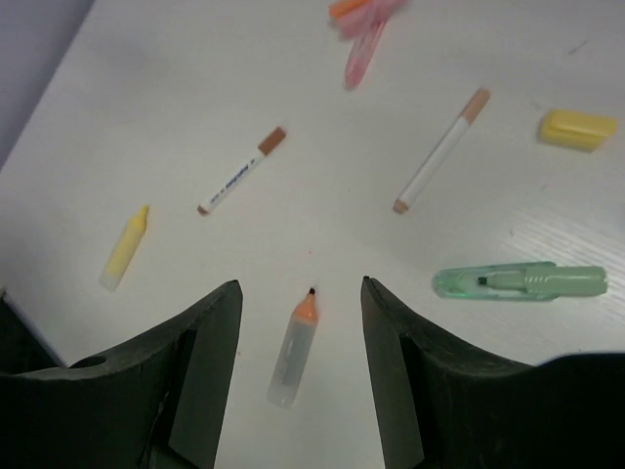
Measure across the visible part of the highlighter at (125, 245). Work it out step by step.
Actual size ≈ 10.8 cm
Endpoints: (105, 287), (146, 205)
Size in the image = √((146 - 105)² + (287 - 205)²) = 92 px
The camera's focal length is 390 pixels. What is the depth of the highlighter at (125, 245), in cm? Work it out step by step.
Depth = focal length × actual size / size in the image = 390 × 10.8 / 92 = 45.8 cm
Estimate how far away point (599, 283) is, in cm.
26.0
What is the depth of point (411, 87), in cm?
35.4
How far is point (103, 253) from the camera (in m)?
0.465
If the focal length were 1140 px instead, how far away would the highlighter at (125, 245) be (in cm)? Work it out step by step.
Depth = focal length × actual size / size in the image = 1140 × 10.8 / 92 = 133.8 cm
